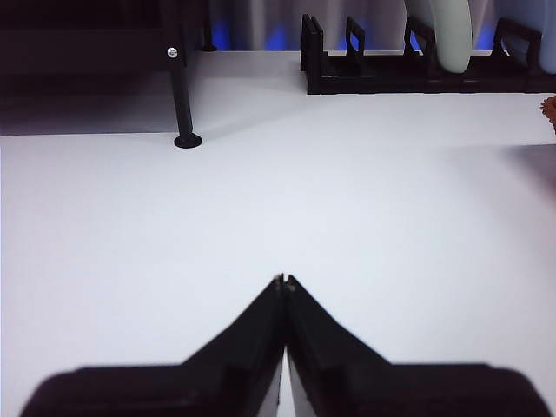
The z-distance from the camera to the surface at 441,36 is 50.5 centimetres.
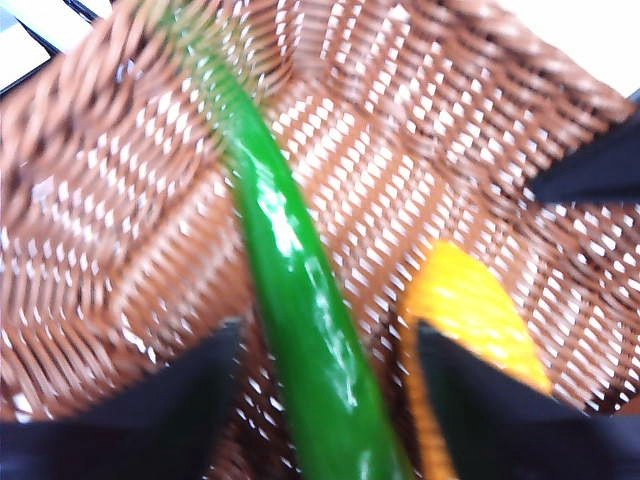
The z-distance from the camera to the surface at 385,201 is 22.1 centimetres.
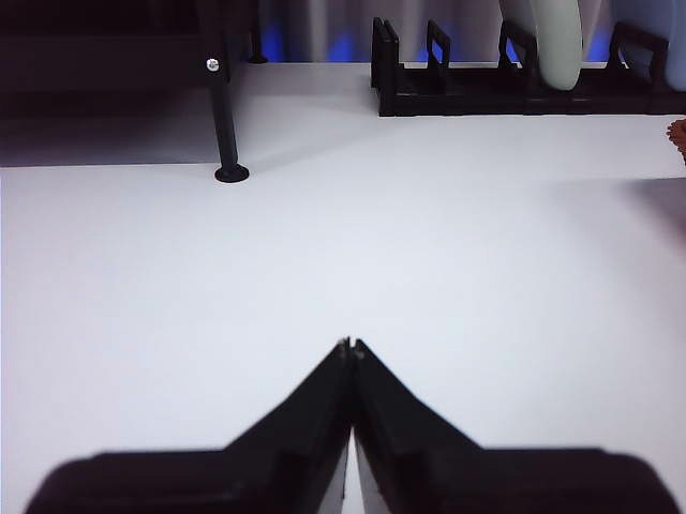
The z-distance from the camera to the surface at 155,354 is 26.2 centimetres.
